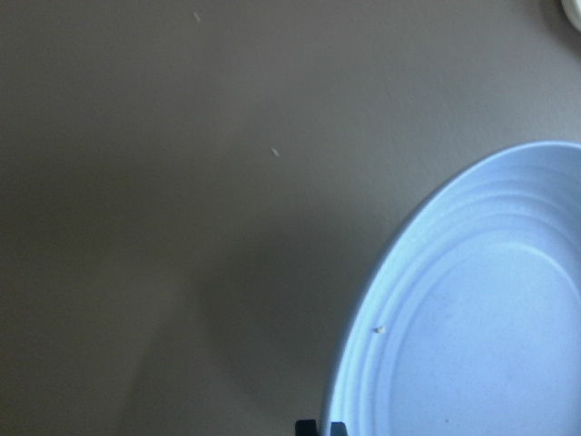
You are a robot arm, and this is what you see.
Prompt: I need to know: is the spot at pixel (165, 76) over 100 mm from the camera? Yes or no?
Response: Yes.

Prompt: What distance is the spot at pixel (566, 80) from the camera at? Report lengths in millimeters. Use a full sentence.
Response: Measured from the camera, the spot at pixel (566, 80) is 281 mm away.

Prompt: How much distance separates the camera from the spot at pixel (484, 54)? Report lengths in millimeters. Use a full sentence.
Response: From the lens, the spot at pixel (484, 54) is about 260 mm away.

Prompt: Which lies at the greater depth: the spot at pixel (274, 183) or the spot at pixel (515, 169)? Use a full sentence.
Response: Of the spot at pixel (274, 183) and the spot at pixel (515, 169), the one farther from the camera is the spot at pixel (274, 183).

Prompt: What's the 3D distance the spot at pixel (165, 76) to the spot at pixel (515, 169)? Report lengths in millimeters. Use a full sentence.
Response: The real-world distance between the spot at pixel (165, 76) and the spot at pixel (515, 169) is approximately 166 mm.

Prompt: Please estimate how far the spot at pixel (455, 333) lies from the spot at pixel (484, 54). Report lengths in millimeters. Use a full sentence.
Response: As the crow flies, the spot at pixel (455, 333) to the spot at pixel (484, 54) is 172 mm.

